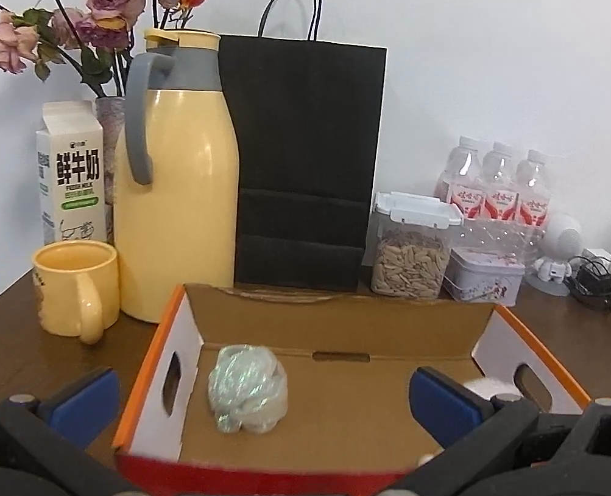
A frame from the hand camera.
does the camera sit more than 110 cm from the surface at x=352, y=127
No.

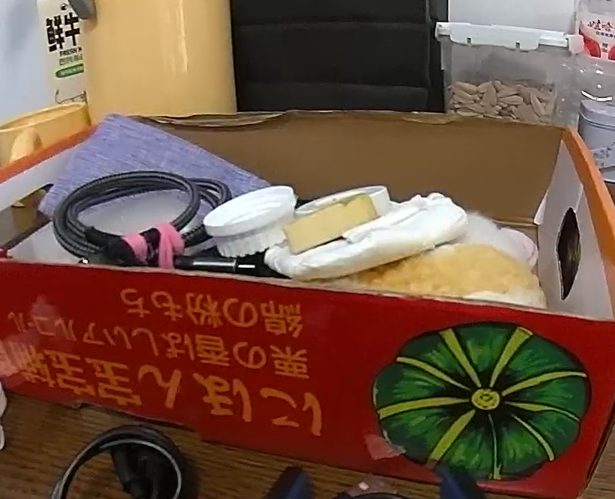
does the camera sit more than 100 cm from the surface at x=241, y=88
No.

